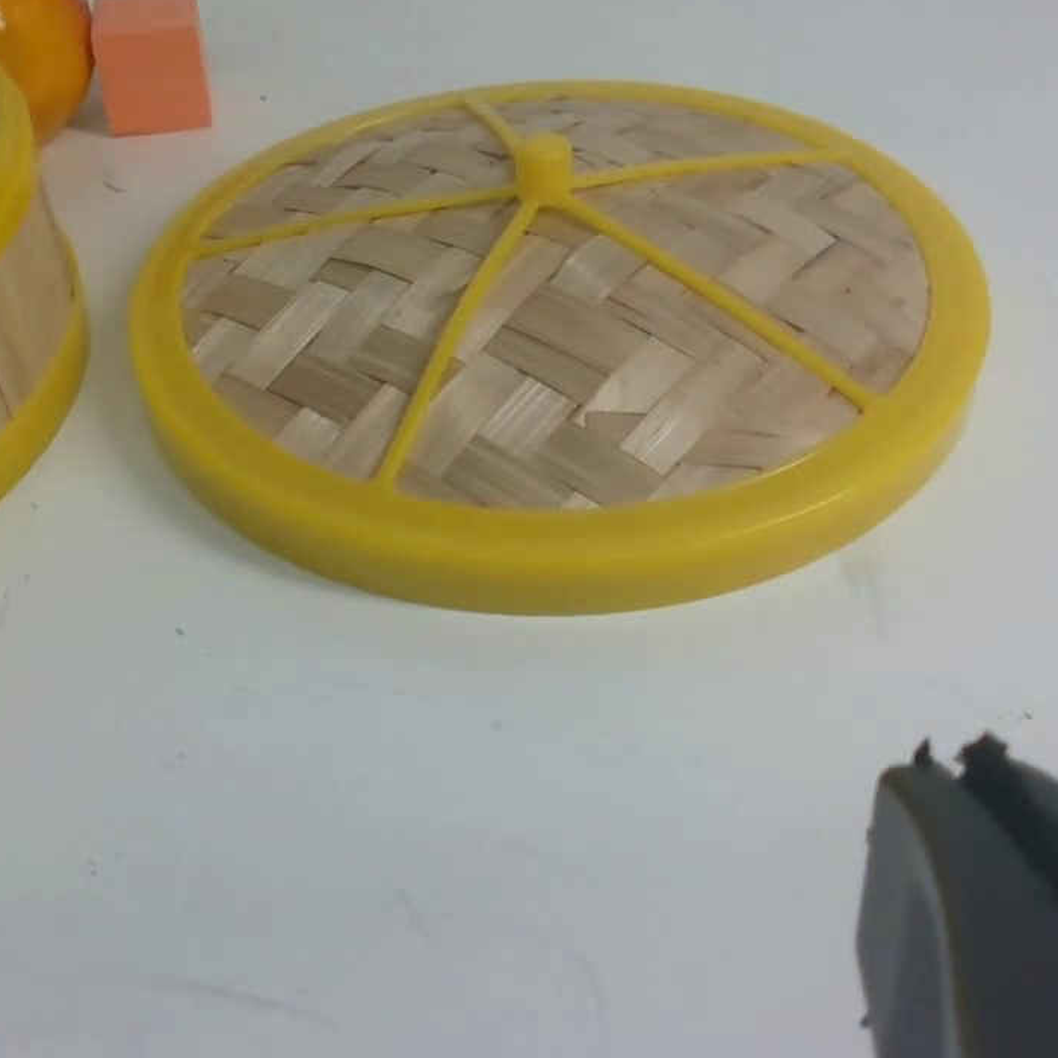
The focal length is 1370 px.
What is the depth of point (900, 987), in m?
0.092
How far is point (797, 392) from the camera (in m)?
0.309
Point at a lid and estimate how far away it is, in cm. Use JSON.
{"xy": [556, 360], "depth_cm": 31.6}
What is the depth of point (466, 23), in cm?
52.1
